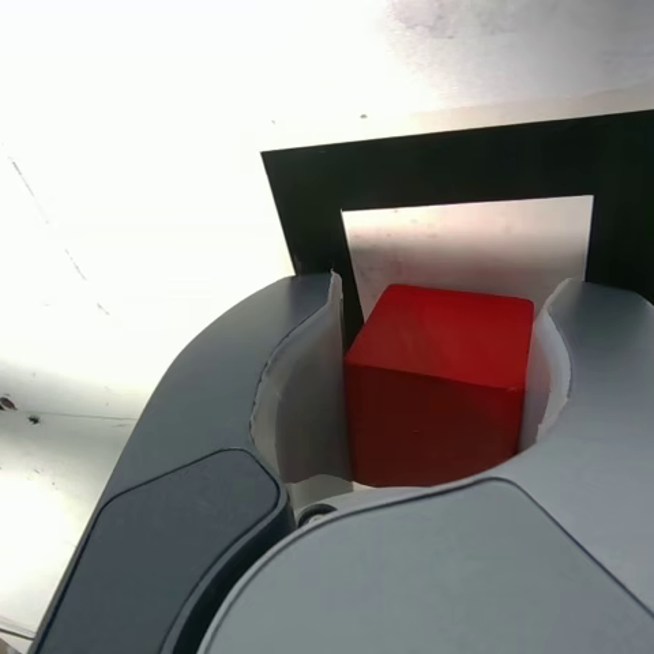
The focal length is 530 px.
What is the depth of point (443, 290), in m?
0.148
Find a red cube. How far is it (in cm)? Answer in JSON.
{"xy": [438, 357], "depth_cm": 12.2}
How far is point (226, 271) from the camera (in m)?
0.164
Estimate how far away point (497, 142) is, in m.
0.121
